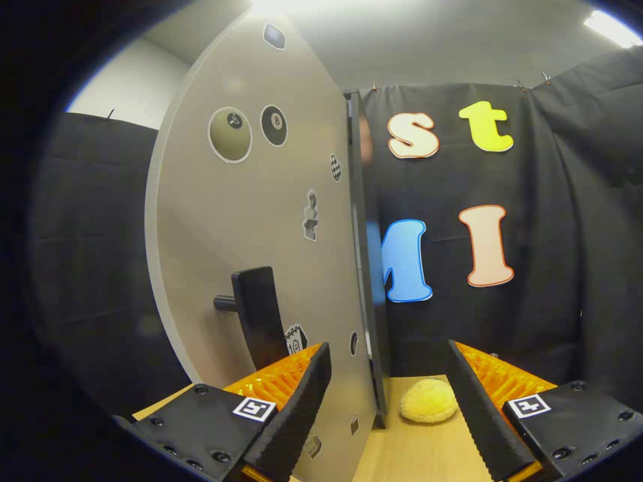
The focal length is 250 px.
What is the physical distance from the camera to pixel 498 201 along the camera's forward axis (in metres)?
0.645

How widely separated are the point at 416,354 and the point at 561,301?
1.863ft

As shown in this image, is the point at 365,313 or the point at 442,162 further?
the point at 442,162

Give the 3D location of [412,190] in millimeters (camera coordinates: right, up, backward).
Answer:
(294, 196, -761)

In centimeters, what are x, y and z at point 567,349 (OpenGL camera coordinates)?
(84.3, -46.4, -46.0)

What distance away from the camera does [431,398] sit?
469 mm

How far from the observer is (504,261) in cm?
63.1

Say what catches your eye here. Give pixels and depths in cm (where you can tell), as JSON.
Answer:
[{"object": "yellow fluffy shoe", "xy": [429, 401], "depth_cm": 46.1}, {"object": "wooden tabletop", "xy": [414, 457]}, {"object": "grey shoe cabinet door", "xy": [249, 217]}]

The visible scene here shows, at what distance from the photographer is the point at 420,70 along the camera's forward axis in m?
0.780

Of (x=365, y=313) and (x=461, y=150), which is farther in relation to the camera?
(x=461, y=150)

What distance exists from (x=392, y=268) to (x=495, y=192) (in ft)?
1.510

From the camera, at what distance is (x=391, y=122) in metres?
0.801

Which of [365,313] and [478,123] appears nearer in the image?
[365,313]

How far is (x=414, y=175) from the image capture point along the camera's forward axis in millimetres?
761

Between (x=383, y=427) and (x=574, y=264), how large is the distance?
0.853 metres

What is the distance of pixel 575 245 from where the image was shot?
1.577 feet

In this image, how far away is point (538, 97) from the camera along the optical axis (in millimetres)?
505

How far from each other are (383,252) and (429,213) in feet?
0.684
